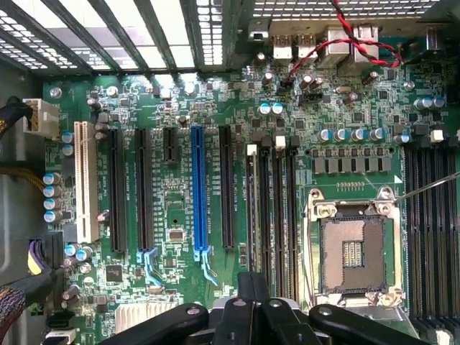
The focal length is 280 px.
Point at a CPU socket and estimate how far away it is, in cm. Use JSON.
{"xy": [353, 252], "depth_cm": 21.8}
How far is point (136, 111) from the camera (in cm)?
21.4
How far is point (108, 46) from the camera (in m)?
0.172
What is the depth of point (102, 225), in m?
0.213
